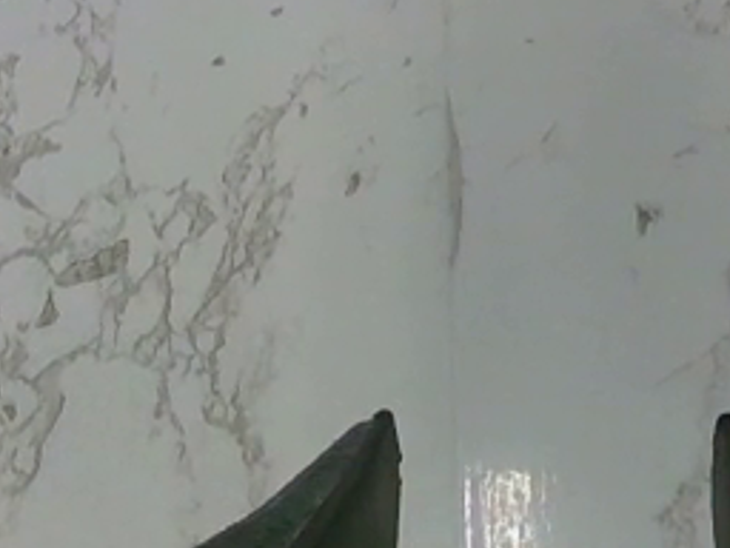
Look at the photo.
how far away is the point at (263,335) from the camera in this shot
Approx. 32.4 centimeters
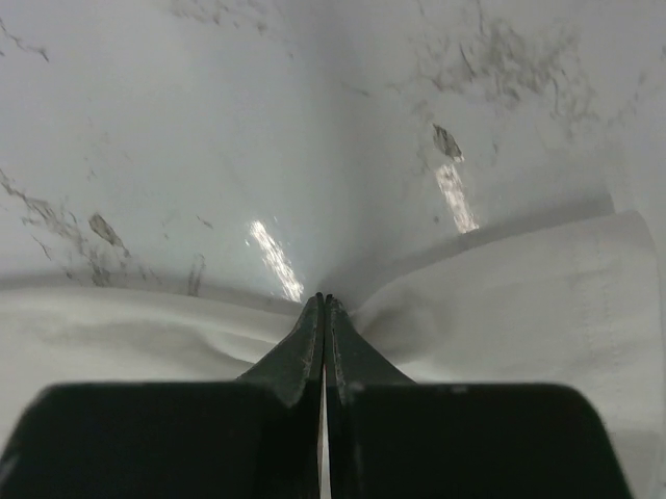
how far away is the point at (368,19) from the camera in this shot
Approx. 12.2 centimeters
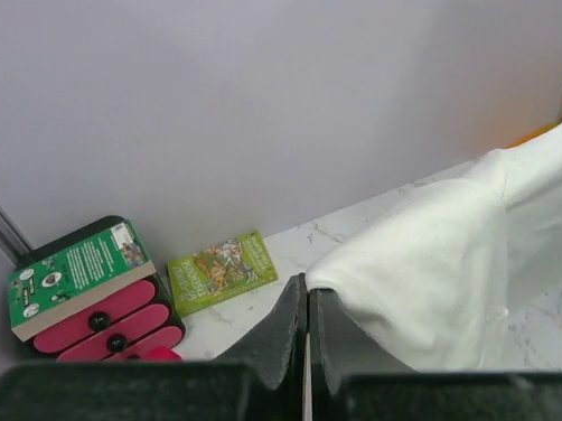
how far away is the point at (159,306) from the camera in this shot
Approx. 71.8 centimeters
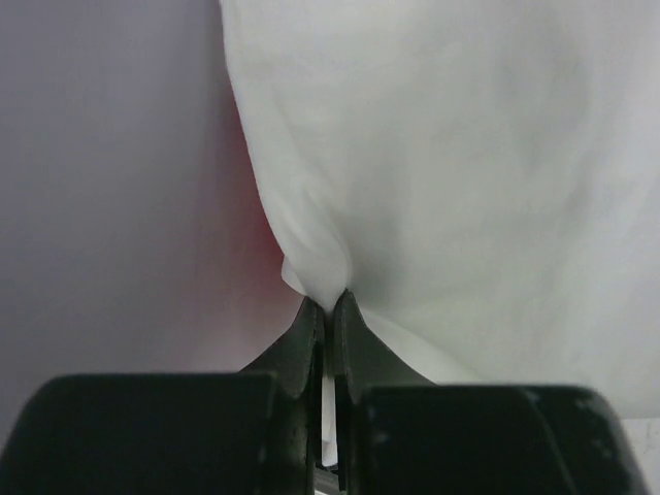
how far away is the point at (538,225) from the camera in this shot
Approx. 19.2 centimeters
